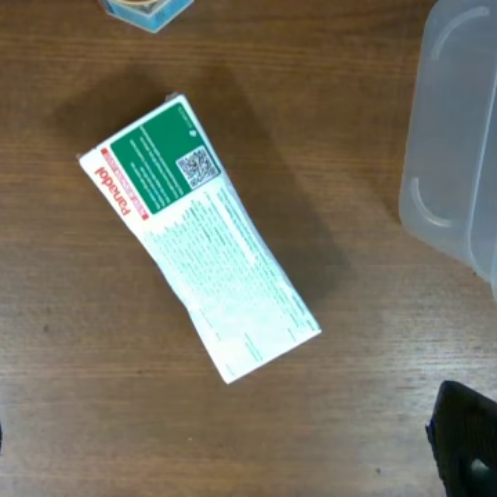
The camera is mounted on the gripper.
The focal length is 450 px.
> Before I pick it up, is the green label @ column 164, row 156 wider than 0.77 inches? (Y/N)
Y
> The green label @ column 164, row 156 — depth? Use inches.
7.2
